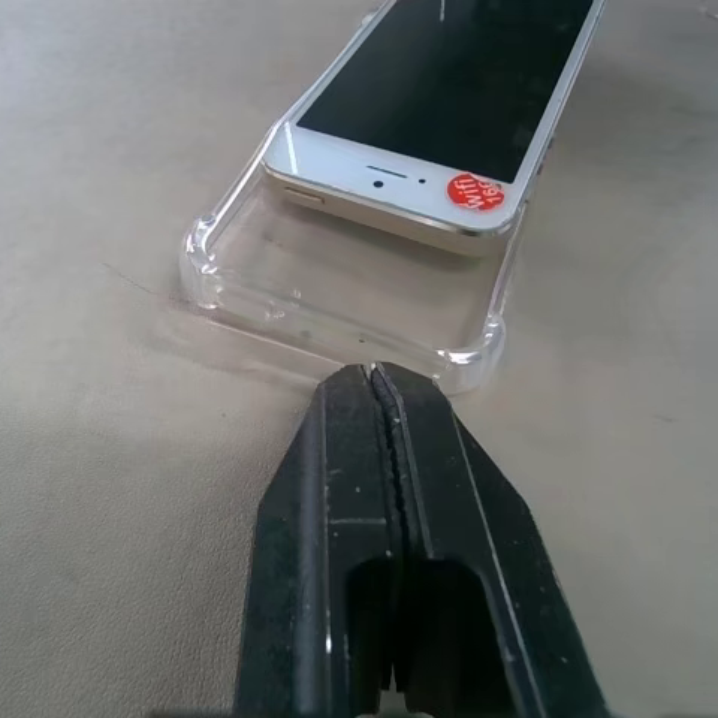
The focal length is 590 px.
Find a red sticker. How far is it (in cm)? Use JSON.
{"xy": [480, 195], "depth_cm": 11.4}
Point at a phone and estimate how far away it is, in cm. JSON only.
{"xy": [421, 135], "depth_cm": 12.4}
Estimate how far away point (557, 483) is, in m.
0.09
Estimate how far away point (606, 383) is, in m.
0.10
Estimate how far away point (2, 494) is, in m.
0.09
